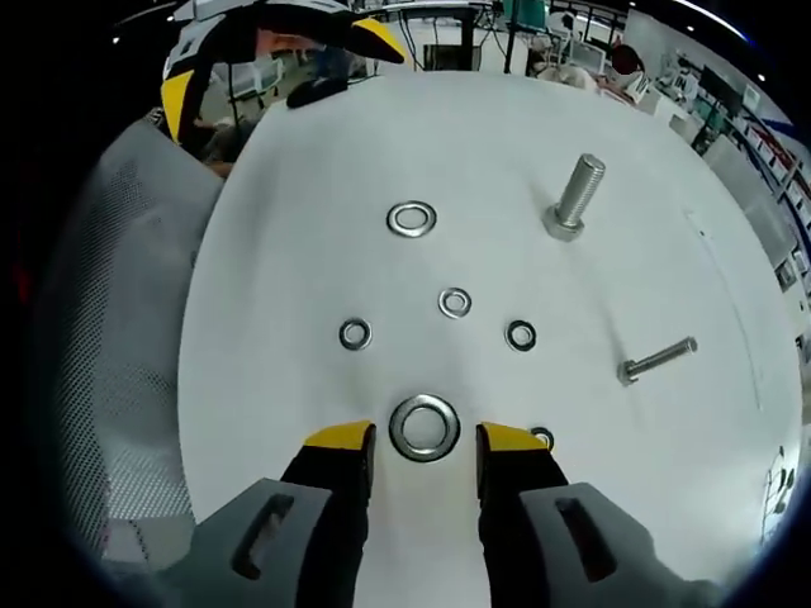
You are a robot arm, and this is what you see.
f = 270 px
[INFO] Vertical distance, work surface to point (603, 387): 0.0cm
